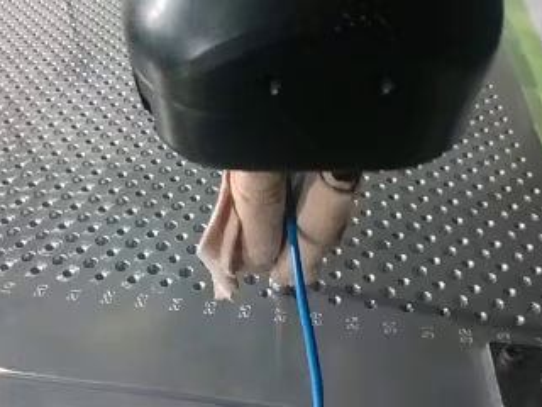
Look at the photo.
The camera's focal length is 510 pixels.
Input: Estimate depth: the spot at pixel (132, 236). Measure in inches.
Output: 13.0
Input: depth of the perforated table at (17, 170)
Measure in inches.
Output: 15.1
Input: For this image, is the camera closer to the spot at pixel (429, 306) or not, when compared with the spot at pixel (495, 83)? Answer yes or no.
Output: yes
